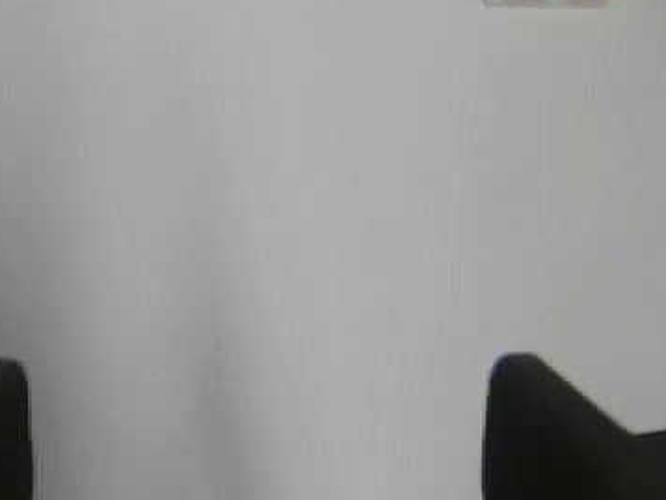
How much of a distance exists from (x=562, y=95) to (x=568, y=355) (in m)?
0.10

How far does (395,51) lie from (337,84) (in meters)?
0.03

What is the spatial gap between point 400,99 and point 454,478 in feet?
0.46

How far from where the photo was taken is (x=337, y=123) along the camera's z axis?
0.35m

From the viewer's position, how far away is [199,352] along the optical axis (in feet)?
1.06

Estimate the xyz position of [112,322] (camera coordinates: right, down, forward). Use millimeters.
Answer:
(-78, 26, 323)

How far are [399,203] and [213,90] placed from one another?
0.279 feet

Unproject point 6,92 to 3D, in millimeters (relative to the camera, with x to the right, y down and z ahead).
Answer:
(-128, -62, 346)

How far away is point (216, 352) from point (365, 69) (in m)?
0.13

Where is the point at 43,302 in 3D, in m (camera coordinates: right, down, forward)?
(-0.104, 0.019, 0.324)

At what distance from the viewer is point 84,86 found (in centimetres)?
34.9

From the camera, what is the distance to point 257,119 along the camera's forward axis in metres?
0.35

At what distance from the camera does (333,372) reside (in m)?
0.32

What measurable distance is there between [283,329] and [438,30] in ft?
0.45

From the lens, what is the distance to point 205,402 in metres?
0.32

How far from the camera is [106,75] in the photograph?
35.1 cm

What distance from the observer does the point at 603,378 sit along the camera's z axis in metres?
0.33

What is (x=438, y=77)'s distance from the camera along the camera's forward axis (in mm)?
361
